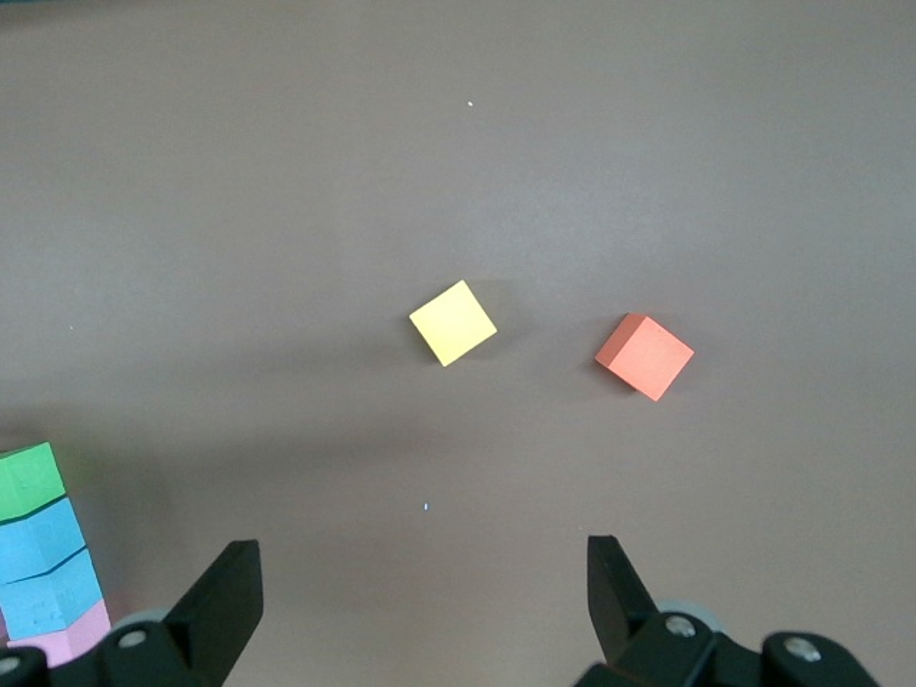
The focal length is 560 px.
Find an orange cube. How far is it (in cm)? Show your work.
Location: (644, 354)
Opposite edges: (614, 332), (674, 377)
Apparent size = sqrt((674 - 614)**2 + (377 - 332)**2) = 75 px
Real size ~ 7.3 cm
Depth = focal length * real size / apparent size = 560 * 7.3 / 75 = 54.5 cm
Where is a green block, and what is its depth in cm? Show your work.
Location: (30, 478)
Opposite edges: (18, 451), (33, 509)
Apparent size = sqrt((33 - 18)**2 + (509 - 451)**2) = 60 px
Real size ~ 6.2 cm
Depth = focal length * real size / apparent size = 560 * 6.2 / 60 = 57.9 cm
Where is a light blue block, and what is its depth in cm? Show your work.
Location: (46, 537)
Opposite edges: (25, 518), (47, 570)
Apparent size = sqrt((47 - 25)**2 + (570 - 518)**2) = 56 px
Real size ~ 5.8 cm
Depth = focal length * real size / apparent size = 560 * 5.8 / 56 = 58.0 cm
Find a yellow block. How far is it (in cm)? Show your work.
Location: (452, 322)
Opposite edges: (426, 341), (480, 305)
Apparent size = sqrt((480 - 426)**2 + (341 - 305)**2) = 65 px
Real size ~ 6.1 cm
Depth = focal length * real size / apparent size = 560 * 6.1 / 65 = 52.6 cm
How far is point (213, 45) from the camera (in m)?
0.56
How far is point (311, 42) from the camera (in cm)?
55.6
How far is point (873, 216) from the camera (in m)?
0.57
